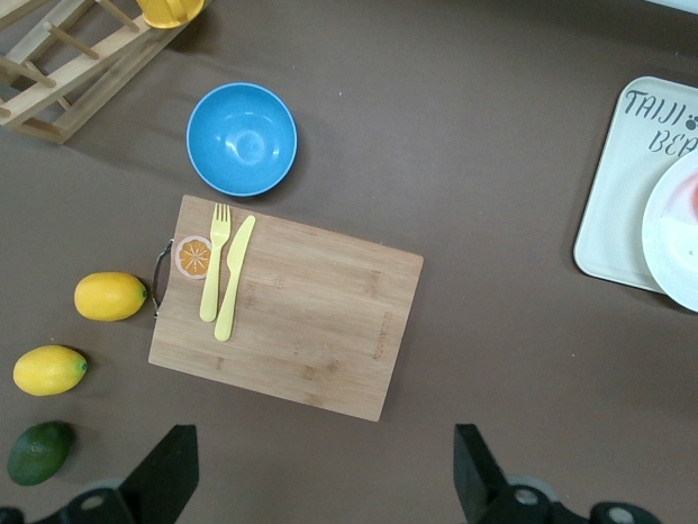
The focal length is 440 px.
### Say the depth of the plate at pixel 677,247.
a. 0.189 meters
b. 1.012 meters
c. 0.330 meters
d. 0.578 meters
d. 0.578 meters

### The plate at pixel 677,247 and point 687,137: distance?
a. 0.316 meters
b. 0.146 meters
b. 0.146 meters

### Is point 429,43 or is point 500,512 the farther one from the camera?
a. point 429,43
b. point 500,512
a. point 429,43

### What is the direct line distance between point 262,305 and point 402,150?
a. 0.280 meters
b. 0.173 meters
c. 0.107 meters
a. 0.280 meters

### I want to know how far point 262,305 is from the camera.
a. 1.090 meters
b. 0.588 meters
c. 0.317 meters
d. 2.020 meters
b. 0.588 meters

